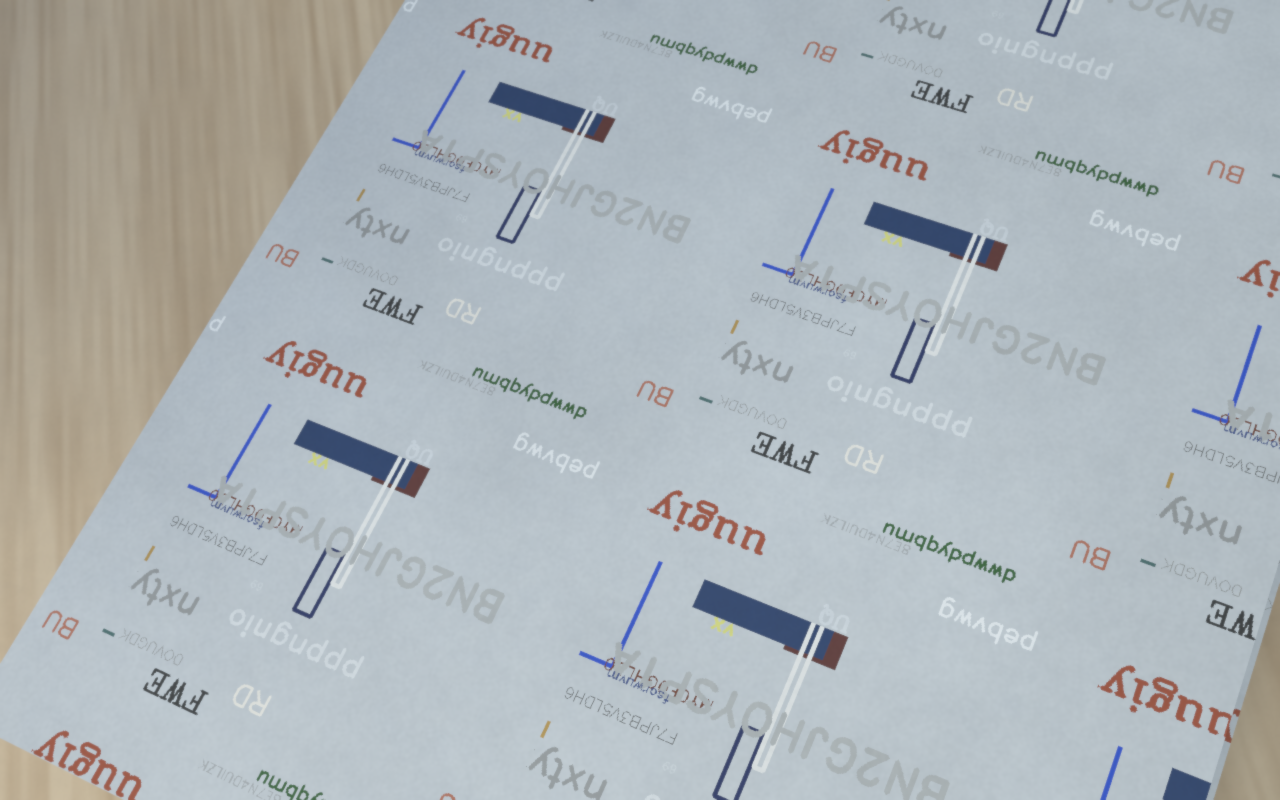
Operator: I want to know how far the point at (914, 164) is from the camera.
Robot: The distance between the lens and the point at (914, 164) is 239 millimetres.
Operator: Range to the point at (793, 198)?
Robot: Measured from the camera, the point at (793, 198) is 239 millimetres away.
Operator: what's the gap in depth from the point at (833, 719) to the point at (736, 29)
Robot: The point at (736, 29) sits deeper in the scene than the point at (833, 719), by 49 millimetres.
